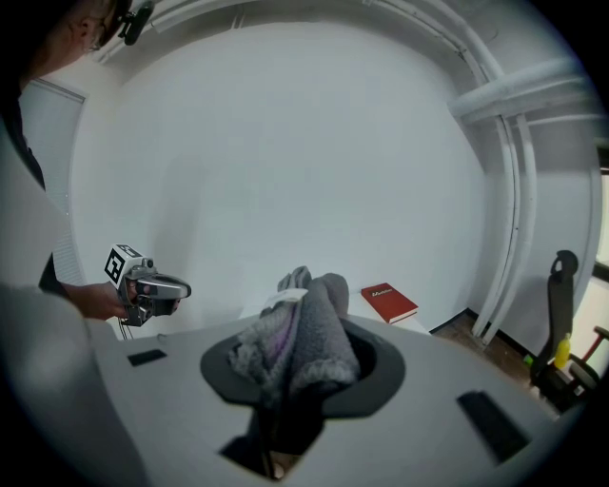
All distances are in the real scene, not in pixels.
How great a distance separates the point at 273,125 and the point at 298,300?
743 mm

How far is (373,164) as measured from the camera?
2.073 ft

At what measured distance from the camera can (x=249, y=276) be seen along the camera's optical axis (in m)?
0.677

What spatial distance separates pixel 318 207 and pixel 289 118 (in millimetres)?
450

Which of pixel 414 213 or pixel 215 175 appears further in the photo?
pixel 414 213

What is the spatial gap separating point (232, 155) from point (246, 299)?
71.0 cm

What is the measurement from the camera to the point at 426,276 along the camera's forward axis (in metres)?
0.813

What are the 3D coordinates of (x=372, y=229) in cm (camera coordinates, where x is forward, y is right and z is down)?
(69.9, 34.6, -6.0)

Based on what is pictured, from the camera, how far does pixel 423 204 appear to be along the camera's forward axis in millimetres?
703

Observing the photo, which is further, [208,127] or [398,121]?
[398,121]

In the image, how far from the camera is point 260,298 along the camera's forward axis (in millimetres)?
709

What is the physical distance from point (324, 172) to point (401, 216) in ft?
1.573

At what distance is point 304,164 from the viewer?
0.602 m

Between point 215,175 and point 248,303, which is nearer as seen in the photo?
point 215,175

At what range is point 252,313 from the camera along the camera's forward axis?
67.1 centimetres

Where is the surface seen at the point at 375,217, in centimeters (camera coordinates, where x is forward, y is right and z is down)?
(68.7, 35.8, -12.3)

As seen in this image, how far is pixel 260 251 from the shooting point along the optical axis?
2.159 feet

